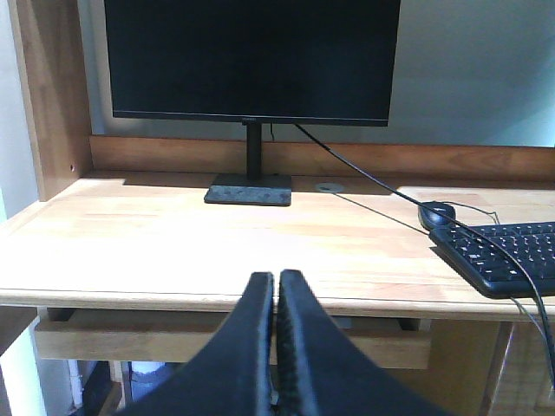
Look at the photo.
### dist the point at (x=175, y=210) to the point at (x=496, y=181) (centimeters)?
Around 73.2 centimeters.

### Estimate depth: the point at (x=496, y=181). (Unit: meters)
Around 1.011 meters.

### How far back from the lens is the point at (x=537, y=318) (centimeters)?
Around 53.9 centimeters.

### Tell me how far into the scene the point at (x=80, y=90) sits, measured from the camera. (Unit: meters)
Around 0.928 meters.

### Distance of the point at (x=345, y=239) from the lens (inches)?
Around 27.5 inches.

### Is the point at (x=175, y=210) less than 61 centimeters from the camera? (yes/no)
No.

